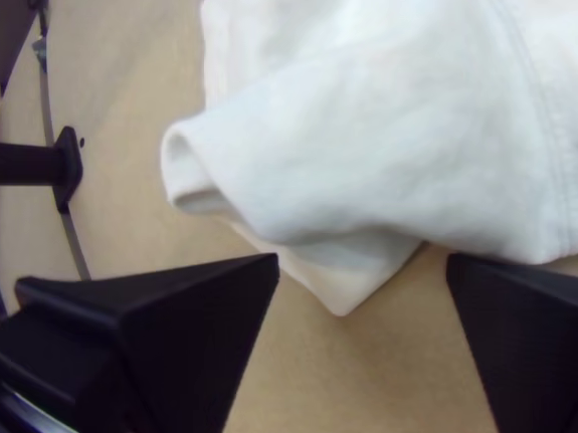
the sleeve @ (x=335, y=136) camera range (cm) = 6.7
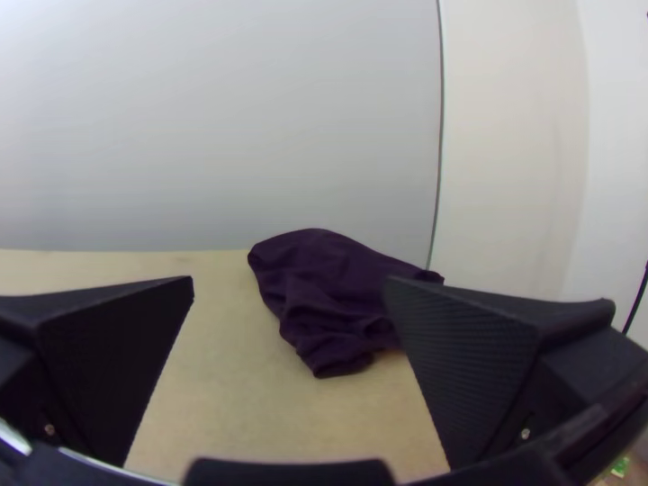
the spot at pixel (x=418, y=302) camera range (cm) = 8.8
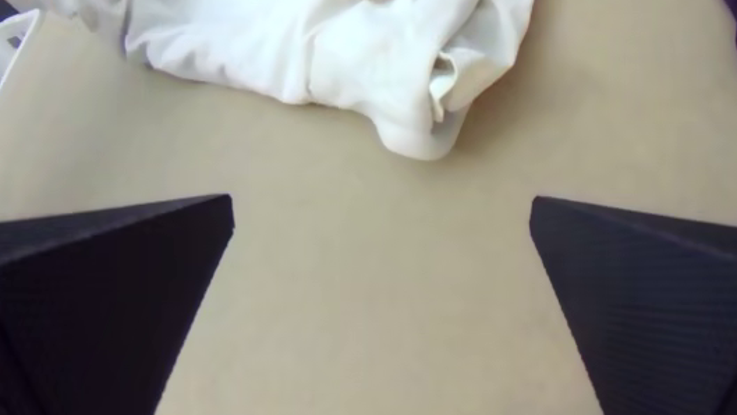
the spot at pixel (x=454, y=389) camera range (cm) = 26.3
